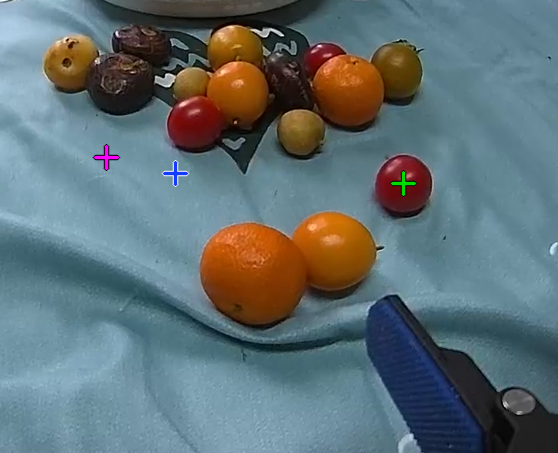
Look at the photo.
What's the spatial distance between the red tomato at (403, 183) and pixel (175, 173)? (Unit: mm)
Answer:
I get 121 millimeters.
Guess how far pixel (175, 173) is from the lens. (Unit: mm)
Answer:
It's roughly 257 millimeters from the lens.
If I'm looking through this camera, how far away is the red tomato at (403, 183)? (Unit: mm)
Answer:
Roughly 245 millimeters.
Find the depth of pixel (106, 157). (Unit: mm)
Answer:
Estimated at 258 millimeters.
